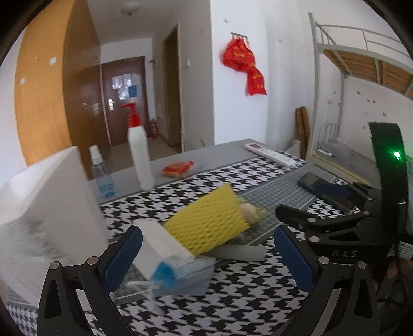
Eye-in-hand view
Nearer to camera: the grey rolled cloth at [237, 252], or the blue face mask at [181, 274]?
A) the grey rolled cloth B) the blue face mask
B)
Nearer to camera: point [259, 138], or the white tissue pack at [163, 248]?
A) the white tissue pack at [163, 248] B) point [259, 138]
A)
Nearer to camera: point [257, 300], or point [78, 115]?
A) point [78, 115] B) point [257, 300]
B)
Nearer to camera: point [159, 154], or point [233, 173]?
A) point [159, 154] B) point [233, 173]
B)
